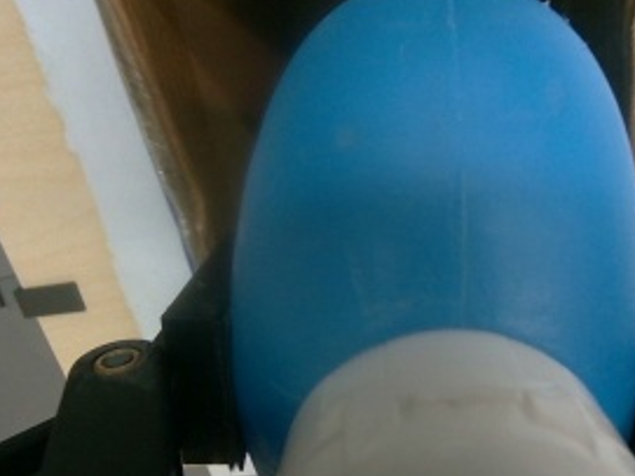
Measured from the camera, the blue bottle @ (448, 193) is 0.07 m away.
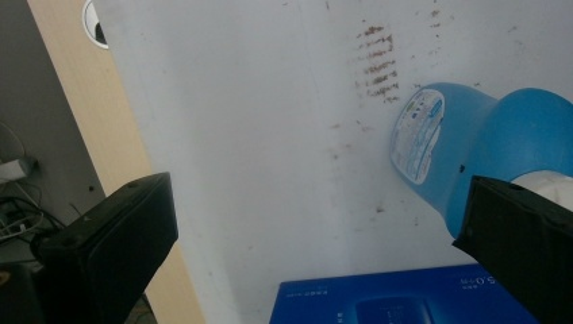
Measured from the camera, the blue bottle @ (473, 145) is 0.15 m away.
